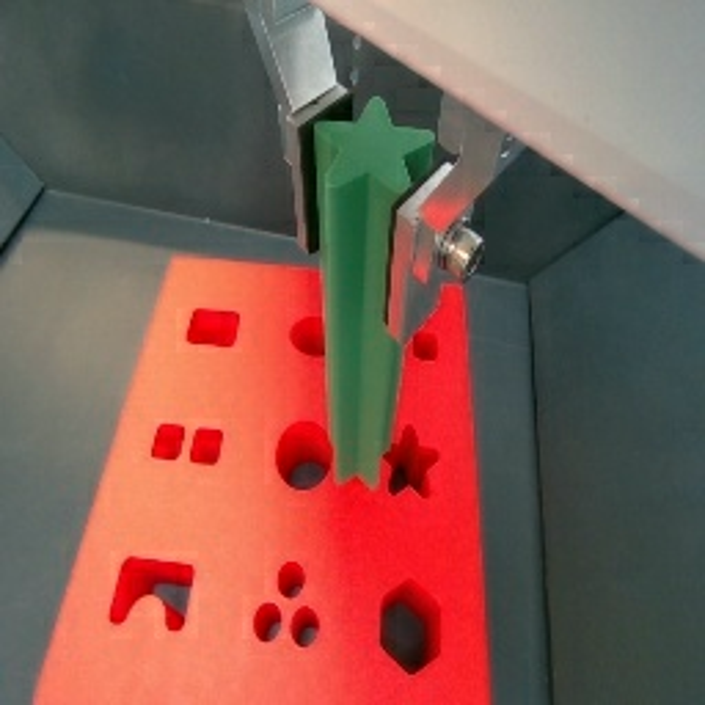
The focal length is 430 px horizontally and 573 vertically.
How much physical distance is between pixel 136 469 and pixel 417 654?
7.63 inches

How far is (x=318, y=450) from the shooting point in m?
0.30

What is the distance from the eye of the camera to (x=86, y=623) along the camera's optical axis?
0.23 metres

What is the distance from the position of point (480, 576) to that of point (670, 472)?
0.408 feet

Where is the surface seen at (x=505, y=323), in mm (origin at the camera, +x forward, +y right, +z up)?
(380, 142, 19)

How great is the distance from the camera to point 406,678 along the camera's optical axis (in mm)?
219

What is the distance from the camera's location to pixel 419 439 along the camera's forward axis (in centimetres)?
27.7

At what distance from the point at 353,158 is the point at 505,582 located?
25.2cm

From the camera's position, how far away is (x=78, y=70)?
0.37 meters

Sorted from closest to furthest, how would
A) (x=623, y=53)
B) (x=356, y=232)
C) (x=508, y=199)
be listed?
(x=623, y=53) < (x=356, y=232) < (x=508, y=199)

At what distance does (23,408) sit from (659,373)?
46.1 centimetres

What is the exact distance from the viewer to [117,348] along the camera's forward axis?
359 mm

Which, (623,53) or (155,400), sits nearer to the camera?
(623,53)

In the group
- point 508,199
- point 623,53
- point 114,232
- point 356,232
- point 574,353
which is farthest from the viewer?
point 114,232

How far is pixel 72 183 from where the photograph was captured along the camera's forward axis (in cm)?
42.9

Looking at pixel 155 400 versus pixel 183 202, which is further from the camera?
pixel 183 202

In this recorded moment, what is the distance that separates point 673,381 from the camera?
0.27 m

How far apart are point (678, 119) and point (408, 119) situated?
0.983ft

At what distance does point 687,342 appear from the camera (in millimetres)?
271

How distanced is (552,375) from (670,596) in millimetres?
138

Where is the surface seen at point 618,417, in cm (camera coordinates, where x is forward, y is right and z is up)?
(28.7, 18.5, -3.3)

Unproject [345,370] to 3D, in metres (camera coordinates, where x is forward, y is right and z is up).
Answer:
(0.175, 0.000, -0.006)

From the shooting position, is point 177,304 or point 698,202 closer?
point 698,202
